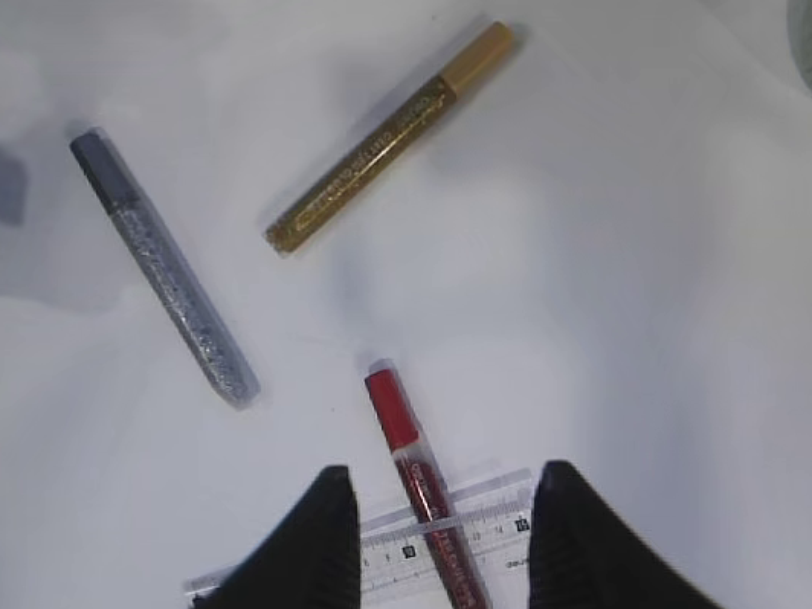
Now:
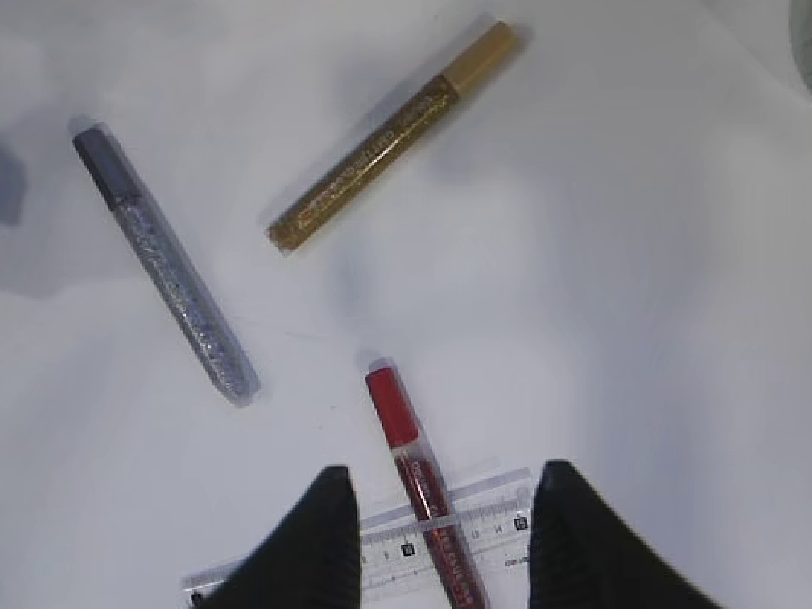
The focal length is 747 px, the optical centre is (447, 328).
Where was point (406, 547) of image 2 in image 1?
[407, 549]
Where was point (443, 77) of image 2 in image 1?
[440, 77]
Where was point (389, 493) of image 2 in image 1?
[390, 495]
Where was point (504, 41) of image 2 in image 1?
[501, 41]
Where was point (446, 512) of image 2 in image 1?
[447, 513]
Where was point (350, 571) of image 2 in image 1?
on the gripper
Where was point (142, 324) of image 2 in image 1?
[141, 328]
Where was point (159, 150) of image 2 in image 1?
[156, 153]
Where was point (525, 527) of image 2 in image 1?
[526, 528]
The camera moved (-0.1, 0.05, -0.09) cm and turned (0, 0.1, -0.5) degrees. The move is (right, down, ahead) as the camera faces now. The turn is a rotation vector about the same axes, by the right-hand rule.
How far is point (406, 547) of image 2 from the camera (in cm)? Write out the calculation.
Match in image 1: (407, 549)
Lens distortion: small
Corrected for the turn = (407, 549) rotated by (0, -0.1, 0.5) degrees = (404, 549)
Parallax in x = 404 - 406 = -2 px, too small to triangulate
Estimated depth: about 32.4 cm
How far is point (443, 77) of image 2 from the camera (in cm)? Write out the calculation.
Match in image 1: (440, 77)
Lens distortion: small
Corrected for the turn = (440, 77) rotated by (0, -0.1, 0.5) degrees = (441, 77)
Parallax in x = 441 - 443 = -2 px, too small to triangulate
Estimated depth: about 30.5 cm
